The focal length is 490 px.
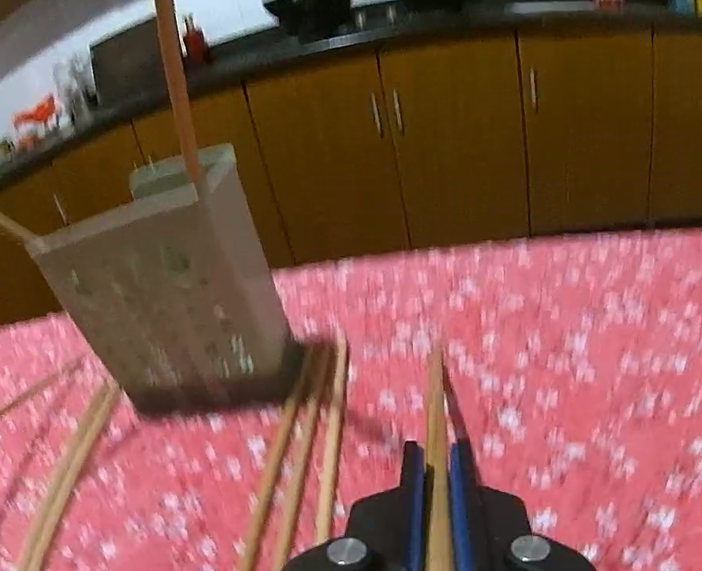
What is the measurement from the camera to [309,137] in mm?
1342

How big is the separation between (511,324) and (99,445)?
0.300m

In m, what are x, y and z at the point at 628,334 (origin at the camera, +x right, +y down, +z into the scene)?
(0.174, 0.028, 0.269)

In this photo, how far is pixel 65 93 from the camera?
1.711 meters

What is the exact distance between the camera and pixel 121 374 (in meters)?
0.300

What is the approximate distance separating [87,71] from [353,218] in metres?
1.376

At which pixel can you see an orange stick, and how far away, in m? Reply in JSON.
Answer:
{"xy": [172, 60], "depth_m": 0.162}

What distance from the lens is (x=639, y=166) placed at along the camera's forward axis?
128.6cm

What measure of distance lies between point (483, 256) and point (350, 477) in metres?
0.217

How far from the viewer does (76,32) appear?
167.7cm

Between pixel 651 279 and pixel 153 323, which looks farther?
pixel 651 279

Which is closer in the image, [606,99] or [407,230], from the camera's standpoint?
[606,99]

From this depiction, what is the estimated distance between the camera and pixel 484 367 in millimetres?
278

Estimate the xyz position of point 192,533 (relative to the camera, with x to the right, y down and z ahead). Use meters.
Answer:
(-0.090, 0.127, 0.225)

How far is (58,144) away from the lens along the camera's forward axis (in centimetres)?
136.8

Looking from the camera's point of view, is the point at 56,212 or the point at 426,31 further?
the point at 56,212

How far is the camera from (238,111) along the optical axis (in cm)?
130.8

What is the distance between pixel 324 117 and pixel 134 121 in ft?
1.939
